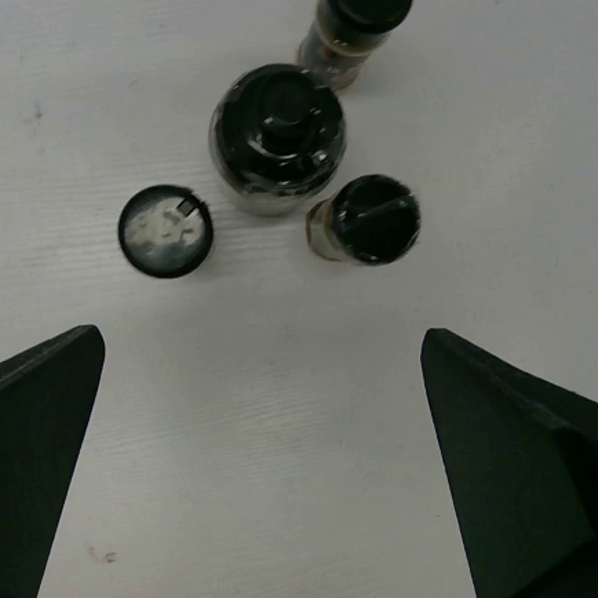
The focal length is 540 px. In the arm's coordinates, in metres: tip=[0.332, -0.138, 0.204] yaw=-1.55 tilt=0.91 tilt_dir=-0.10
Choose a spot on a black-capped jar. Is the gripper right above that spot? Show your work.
Black-capped jar: pixel (277, 135)
Where the gripper would land: (228, 307)
Error right in the picture ≈ 0.013 m
Error up in the picture ≈ 0.073 m
Picture right, in the arm's axes = (cos(yaw), sin(yaw)) = (cos(-1.55), sin(-1.55)) = (0.021, -1.000)
Picture up, in the arm's axes = (-sin(yaw), cos(yaw)) = (1.000, 0.021)
Move = error right × picture right + error up × picture up = 0.013 × (0.021, -1.000) + 0.073 × (1.000, 0.021) = (0.073, -0.011) m
New position = tip + move = (0.332, -0.138) + (0.073, -0.011) = (0.405, -0.149) m
Length of the move = √(0.073² + (-0.011)²) = 0.074 m
Lined up (within 0.02 m)? 0.074 ≥ 0.02, so no
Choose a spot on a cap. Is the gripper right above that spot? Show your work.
Cap: pixel (167, 229)
Where the gripper would land: (228, 307)
Error right in the picture ≈ -0.031 m
Error up in the picture ≈ 0.038 m
Picture right, in the arm's axes = (cos(yaw), sin(yaw)) = (cos(-1.55), sin(-1.55)) = (0.021, -1.000)
Picture up, in the arm's axes = (-sin(yaw), cos(yaw)) = (1.000, 0.021)
Move = error right × picture right + error up × picture up = -0.031 × (0.021, -1.000) + 0.038 × (1.000, 0.021) = (0.037, 0.032) m
New position = tip + move = (0.332, -0.138) + (0.037, 0.032) = (0.369, -0.106) m
Length of the move = √(0.037² + 0.032²) = 0.049 m
Lined up (within 0.02 m)? 0.049 ≥ 0.02, so no
